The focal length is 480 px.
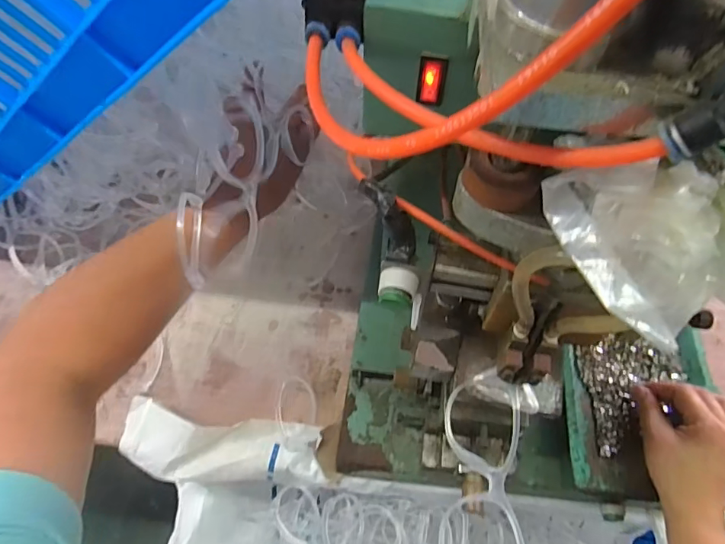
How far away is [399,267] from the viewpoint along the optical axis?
0.279 metres

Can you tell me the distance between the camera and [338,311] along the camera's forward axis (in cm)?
57.0

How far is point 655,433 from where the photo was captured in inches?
15.38

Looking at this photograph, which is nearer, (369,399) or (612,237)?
(612,237)

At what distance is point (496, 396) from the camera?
332 millimetres

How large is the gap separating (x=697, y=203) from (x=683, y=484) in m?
0.323

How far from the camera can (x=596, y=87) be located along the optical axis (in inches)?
5.35

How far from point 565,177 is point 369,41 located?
0.392 ft

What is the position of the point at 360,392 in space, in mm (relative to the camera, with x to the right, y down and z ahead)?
(1, 116, 475)

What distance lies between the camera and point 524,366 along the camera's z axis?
0.977 ft

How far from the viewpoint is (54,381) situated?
0.932 ft

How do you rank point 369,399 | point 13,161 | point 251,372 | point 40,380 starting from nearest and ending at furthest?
point 40,380 < point 13,161 < point 369,399 < point 251,372

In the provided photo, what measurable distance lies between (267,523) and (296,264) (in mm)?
301

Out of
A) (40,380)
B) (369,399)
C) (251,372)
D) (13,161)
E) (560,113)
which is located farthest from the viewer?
(251,372)

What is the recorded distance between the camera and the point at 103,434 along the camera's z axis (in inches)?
19.95

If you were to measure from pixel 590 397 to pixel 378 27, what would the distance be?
0.390 meters

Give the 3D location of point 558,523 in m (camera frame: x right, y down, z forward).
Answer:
(0.253, 0.321, 0.614)

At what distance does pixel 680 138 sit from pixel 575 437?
36.4 centimetres

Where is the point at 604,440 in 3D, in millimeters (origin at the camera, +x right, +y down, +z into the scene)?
(224, 155, 434)

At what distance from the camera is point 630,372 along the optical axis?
46.3 cm

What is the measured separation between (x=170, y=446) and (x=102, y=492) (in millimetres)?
801

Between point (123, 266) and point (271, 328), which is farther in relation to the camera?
point (271, 328)
